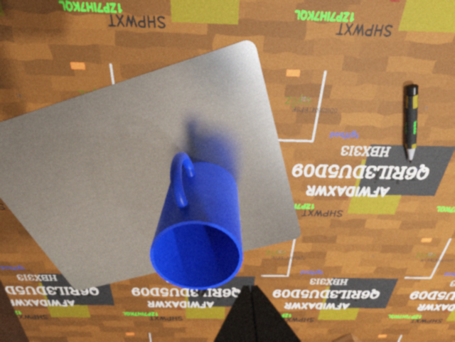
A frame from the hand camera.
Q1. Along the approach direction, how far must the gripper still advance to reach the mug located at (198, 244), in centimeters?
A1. 16.8 centimeters

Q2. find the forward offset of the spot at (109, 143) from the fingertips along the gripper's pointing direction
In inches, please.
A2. 8.5 inches

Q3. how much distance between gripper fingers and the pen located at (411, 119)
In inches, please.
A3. 11.0 inches

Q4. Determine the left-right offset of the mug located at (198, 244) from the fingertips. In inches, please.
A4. left by 1.6 inches

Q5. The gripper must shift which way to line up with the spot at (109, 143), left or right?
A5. left

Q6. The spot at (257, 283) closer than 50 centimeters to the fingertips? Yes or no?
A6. yes

